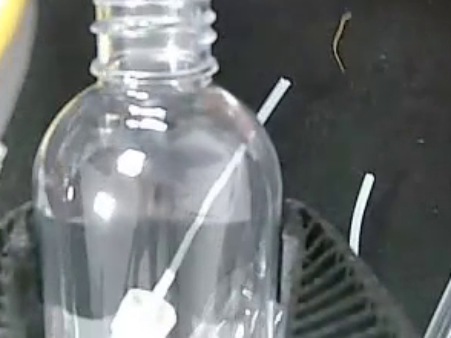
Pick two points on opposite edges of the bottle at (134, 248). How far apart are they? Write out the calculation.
Real size ≈ 4.2 cm
Edges: (40, 248), (278, 248)
Apparent size = 278 - 40 = 238 px
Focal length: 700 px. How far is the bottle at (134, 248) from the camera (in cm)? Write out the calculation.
Depth = focal length * real size / apparent size = 700 * 4.2 / 238 = 12.4 cm
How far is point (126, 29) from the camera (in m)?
0.117
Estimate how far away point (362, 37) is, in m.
0.265
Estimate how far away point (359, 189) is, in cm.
26.9
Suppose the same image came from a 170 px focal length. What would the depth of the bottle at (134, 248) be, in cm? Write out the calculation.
Depth = focal length * real size / apparent size = 170 * 4.2 / 238 = 3.0 cm
